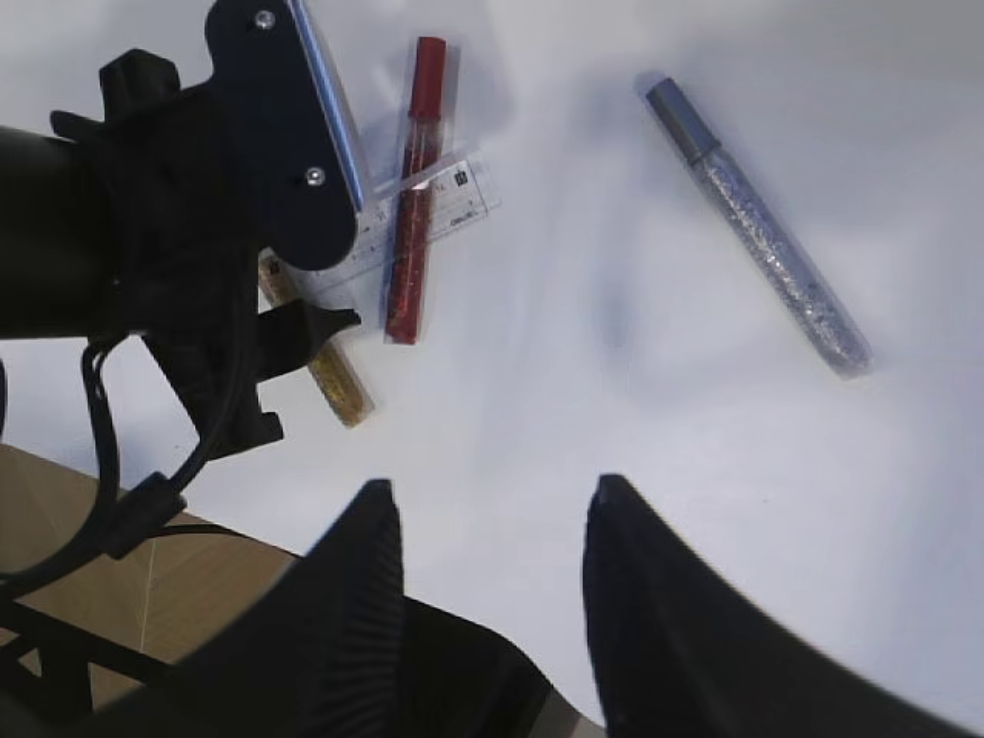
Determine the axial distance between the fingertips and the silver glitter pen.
16.7 cm.
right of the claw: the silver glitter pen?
Yep.
